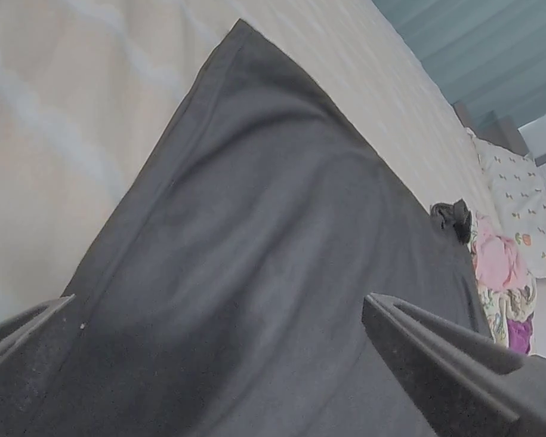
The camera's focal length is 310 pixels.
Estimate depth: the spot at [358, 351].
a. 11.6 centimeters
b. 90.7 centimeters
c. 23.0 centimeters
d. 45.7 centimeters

c.

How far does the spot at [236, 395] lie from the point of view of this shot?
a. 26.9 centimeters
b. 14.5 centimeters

b.

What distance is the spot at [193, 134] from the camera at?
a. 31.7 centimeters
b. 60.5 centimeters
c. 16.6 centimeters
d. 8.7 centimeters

c.

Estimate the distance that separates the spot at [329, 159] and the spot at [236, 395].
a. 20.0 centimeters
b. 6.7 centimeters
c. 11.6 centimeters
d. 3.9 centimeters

a.

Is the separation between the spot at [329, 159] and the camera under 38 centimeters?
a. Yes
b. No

a.

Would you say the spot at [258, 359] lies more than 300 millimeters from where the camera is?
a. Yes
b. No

b.

